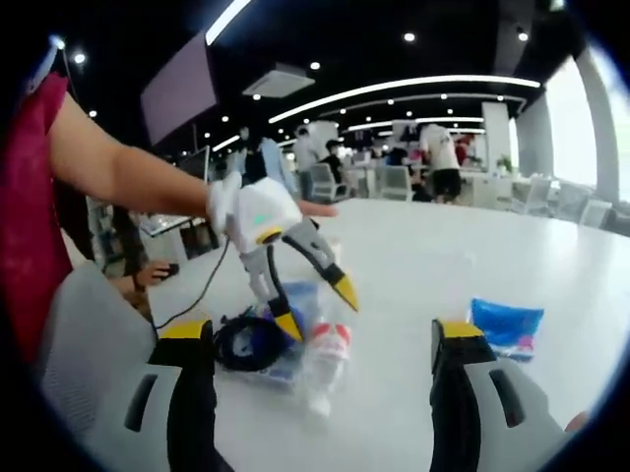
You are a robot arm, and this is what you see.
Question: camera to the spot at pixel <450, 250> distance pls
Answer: 47.8 cm.

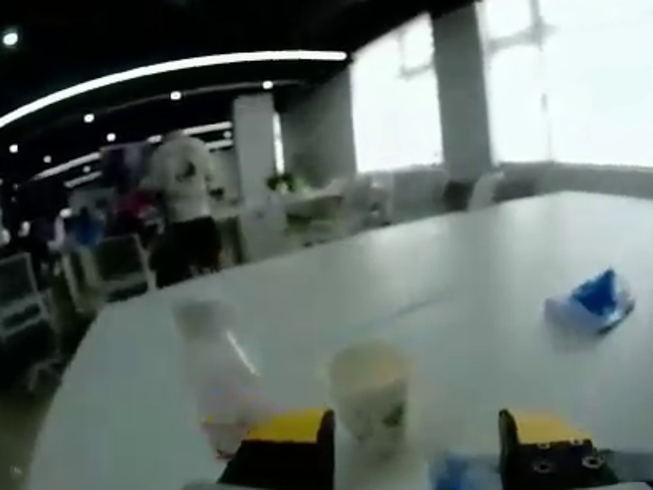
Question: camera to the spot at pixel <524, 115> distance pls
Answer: 230.1 cm.

